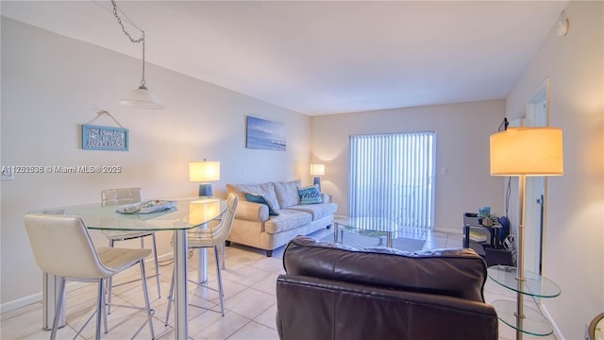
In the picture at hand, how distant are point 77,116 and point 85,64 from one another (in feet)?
1.71

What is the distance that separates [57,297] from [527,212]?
4568mm

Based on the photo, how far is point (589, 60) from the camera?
1.56m

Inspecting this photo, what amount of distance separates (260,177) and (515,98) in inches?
162

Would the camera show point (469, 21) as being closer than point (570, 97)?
No

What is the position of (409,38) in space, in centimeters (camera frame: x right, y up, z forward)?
(99, 121, 246)

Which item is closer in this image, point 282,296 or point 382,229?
point 282,296

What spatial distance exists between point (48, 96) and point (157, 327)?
2228mm

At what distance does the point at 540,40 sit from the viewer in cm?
246

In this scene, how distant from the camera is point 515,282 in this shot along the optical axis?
1.50 metres

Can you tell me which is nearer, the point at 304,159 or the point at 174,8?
the point at 174,8

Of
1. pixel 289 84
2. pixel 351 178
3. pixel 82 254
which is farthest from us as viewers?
pixel 351 178

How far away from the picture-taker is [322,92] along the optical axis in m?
4.28

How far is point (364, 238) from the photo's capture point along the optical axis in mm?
4441

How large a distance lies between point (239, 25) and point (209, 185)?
2.03 metres

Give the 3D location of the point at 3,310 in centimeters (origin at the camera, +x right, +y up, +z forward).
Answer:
(-244, -114, 218)

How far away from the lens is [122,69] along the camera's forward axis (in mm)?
2900

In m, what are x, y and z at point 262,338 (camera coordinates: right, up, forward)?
(-0.28, -1.20, 1.89)

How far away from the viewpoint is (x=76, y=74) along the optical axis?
258 centimetres

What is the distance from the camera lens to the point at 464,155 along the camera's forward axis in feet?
15.9

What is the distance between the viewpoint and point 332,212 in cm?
518

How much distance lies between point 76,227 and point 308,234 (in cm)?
350

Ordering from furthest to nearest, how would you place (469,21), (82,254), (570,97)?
(469,21)
(570,97)
(82,254)
